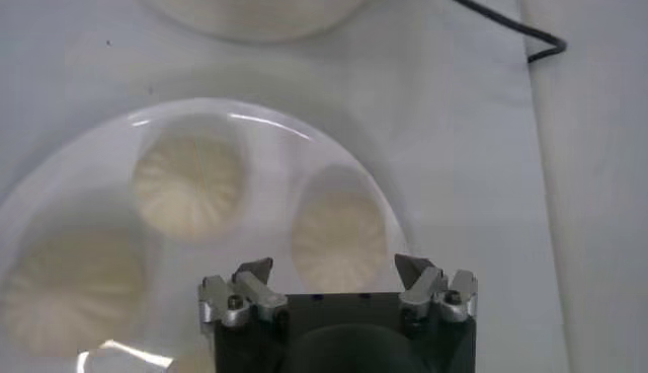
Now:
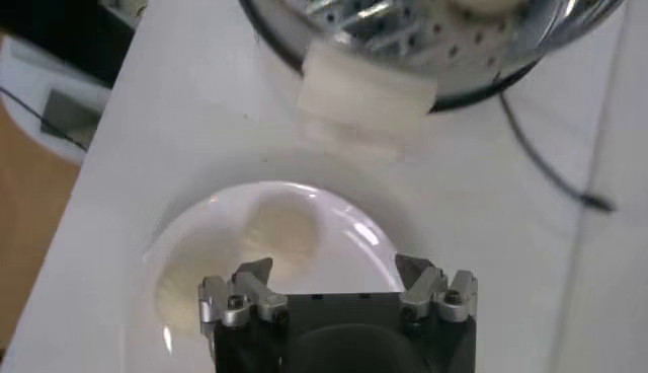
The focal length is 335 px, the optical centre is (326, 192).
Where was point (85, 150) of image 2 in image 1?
out of view
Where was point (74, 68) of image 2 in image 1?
out of view
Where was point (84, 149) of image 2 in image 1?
out of view
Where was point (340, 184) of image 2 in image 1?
[260, 97]
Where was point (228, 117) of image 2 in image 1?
[82, 44]
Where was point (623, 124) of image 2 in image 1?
out of view
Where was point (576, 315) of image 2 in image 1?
[561, 177]
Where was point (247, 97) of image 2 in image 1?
[104, 15]
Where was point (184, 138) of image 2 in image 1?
[20, 82]
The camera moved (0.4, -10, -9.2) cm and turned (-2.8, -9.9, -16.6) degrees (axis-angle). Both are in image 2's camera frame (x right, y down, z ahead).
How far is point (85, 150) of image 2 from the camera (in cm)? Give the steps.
In image 1: out of view, so can't triangulate
Depth ≈ 92.7 cm
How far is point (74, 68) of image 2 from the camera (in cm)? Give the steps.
In image 1: out of view, so can't triangulate
Depth ≈ 79.1 cm
